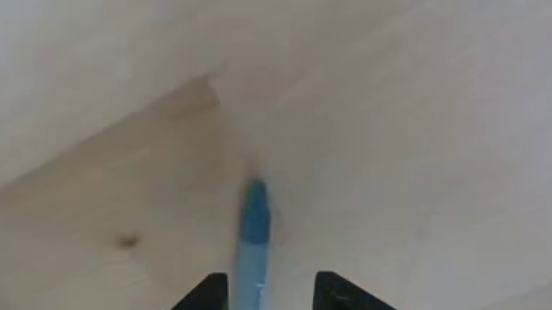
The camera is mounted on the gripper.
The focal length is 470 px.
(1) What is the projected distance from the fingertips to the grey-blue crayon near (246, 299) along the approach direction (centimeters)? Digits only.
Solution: 1.9
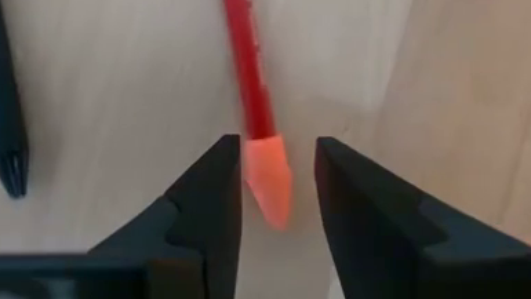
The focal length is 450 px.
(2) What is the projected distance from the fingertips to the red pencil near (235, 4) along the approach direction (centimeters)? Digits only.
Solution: 2.8
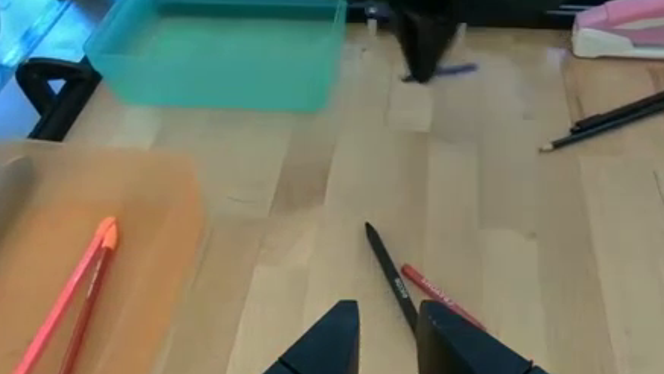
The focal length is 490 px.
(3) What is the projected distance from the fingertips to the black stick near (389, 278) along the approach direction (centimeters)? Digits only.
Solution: 26.9
